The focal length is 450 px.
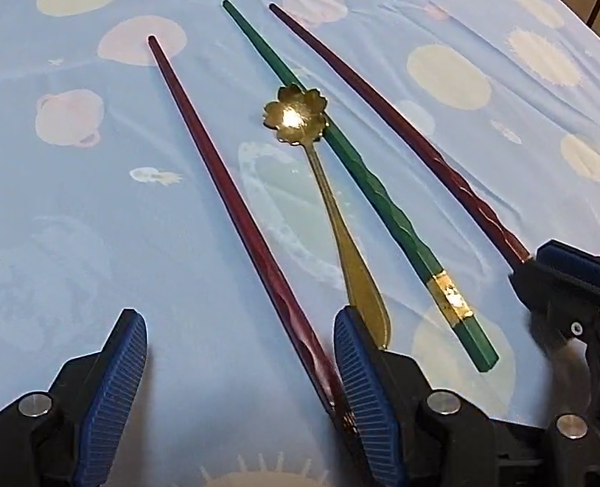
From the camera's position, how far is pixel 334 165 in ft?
0.620

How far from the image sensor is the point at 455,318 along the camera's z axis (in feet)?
0.509

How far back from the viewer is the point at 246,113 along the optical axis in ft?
0.648

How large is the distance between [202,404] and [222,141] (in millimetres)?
109

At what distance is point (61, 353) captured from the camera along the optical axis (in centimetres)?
13.1

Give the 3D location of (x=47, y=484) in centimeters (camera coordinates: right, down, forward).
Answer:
(-4.1, 4.3, 6.1)

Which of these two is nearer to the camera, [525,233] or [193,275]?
[193,275]

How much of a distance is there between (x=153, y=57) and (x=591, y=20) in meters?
1.043

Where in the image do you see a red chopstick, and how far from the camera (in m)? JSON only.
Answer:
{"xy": [232, 203], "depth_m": 0.170}

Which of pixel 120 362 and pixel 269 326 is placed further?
pixel 269 326

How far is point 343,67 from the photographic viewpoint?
0.732 ft

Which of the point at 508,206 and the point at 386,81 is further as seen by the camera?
the point at 386,81

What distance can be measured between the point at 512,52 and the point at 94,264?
0.283m

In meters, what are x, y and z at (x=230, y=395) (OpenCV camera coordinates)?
(-0.020, 0.047, 0.134)

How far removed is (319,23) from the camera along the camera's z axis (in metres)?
0.246

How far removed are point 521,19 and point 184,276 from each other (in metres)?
0.324

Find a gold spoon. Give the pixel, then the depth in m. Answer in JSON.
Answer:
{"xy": [321, 191], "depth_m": 0.180}

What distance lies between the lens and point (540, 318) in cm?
16.4

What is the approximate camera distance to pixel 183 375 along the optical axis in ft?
0.442
